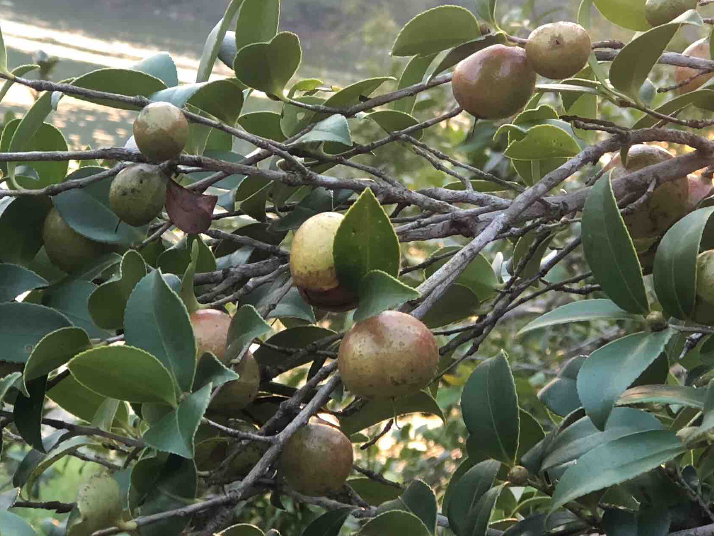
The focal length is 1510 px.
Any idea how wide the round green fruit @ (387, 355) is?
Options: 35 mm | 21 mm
35 mm
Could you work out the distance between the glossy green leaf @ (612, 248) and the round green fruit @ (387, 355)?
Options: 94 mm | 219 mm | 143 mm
94 mm
